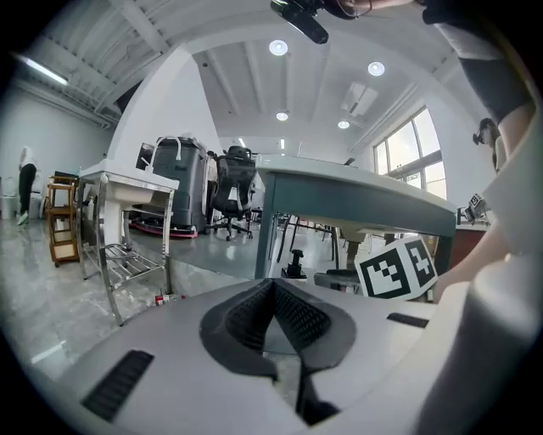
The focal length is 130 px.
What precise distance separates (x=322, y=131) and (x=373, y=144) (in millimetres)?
2666

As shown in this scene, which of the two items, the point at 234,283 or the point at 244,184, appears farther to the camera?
the point at 244,184

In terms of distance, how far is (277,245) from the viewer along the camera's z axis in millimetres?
1583

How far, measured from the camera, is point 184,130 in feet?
6.992

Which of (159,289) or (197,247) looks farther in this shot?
(197,247)

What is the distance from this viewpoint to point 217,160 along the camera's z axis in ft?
4.572

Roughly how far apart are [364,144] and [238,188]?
7110 millimetres

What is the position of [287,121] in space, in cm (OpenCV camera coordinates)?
(84.7, -518.1, 584.2)

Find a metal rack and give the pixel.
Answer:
[127,229]

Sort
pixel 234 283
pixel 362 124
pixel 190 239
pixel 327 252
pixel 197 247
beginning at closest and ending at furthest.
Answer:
1. pixel 234 283
2. pixel 197 247
3. pixel 190 239
4. pixel 327 252
5. pixel 362 124

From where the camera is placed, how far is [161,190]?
600 millimetres

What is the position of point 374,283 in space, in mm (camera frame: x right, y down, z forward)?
(124, 78, 120)

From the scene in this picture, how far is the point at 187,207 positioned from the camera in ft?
3.726

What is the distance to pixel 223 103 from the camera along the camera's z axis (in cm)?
499.5

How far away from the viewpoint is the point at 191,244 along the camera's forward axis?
104.6cm

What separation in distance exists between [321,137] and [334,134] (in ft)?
2.364

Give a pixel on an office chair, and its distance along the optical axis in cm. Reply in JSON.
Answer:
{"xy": [233, 191], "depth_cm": 148.3}

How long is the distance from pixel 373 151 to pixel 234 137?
733.0 centimetres

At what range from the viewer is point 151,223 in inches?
38.59
